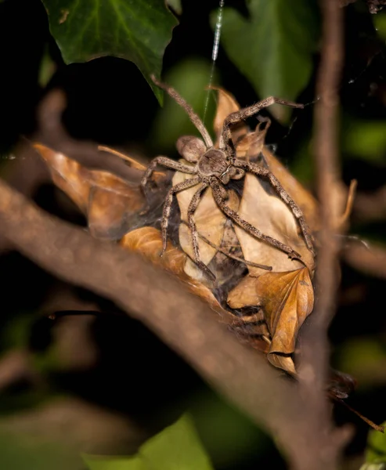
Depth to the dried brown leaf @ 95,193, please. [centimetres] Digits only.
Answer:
29.5
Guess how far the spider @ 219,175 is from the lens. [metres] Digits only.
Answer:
0.304
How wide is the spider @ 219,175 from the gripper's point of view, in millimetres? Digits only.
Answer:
65
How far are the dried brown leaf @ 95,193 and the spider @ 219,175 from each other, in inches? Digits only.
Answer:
1.7
